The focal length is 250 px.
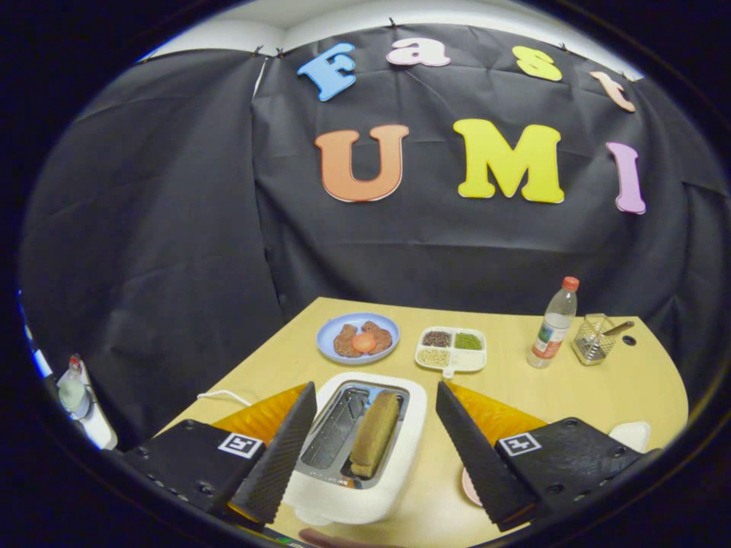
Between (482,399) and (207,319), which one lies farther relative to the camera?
(207,319)

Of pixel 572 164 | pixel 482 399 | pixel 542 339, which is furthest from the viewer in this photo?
pixel 572 164

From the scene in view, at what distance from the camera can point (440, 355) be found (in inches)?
19.48

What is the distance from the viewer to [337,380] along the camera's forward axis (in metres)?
0.261

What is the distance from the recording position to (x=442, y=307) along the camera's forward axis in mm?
818

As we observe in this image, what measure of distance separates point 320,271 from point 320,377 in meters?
0.516

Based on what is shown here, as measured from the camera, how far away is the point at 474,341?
20.81 inches

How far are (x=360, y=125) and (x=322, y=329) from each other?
75.0cm

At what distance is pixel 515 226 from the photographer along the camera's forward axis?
2.161ft

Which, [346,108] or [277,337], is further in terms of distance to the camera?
[346,108]

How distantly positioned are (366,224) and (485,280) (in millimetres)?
449

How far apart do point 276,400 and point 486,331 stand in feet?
1.977

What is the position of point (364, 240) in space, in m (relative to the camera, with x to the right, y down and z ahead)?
(-0.005, -0.127, 0.816)

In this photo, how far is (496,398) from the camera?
35.8cm

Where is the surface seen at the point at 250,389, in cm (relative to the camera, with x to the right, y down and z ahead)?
(-24.9, 27.6, 42.3)

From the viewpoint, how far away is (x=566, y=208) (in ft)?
1.862

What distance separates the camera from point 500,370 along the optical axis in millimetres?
430
